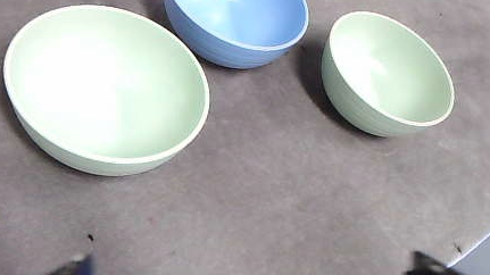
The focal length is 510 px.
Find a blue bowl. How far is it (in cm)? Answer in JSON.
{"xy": [237, 9], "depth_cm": 51.7}
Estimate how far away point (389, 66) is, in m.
0.56
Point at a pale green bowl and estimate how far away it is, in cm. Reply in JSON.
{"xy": [108, 91], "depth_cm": 40.7}
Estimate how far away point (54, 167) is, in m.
0.37
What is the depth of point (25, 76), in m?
0.35
